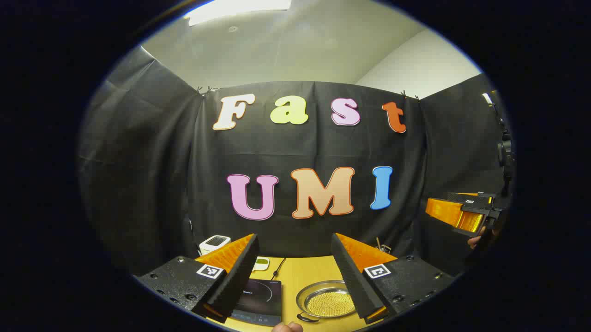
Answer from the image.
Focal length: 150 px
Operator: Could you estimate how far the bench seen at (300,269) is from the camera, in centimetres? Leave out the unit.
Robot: 61.7
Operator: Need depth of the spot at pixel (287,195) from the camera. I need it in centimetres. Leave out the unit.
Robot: 76.1
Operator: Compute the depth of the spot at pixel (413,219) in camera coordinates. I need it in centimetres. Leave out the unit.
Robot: 76.6
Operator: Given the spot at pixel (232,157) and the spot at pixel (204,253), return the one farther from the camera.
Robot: spot at pixel (232,157)
